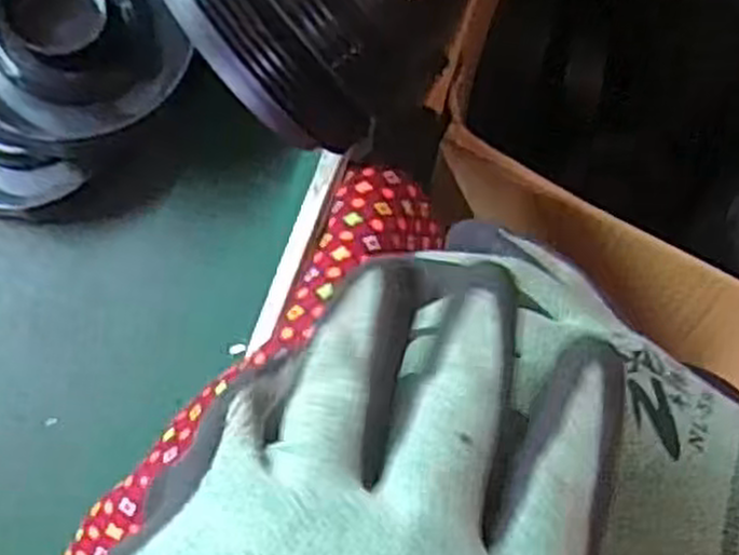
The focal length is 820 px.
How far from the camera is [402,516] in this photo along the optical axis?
0.139 metres

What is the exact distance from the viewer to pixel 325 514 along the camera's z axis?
0.457ft

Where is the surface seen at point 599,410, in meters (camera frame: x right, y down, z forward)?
(0.049, 0.028, 0.166)

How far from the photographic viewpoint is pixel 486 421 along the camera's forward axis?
15.8cm

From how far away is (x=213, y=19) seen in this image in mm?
376

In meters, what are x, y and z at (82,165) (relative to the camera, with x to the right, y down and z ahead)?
(-0.137, -0.050, 0.479)

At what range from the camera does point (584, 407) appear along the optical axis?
166 millimetres

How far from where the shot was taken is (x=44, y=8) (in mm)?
438

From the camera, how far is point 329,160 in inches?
18.30

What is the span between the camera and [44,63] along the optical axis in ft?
1.453

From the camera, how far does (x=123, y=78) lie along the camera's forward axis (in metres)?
0.448

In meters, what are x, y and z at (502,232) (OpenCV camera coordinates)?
(0.049, -0.015, 0.293)
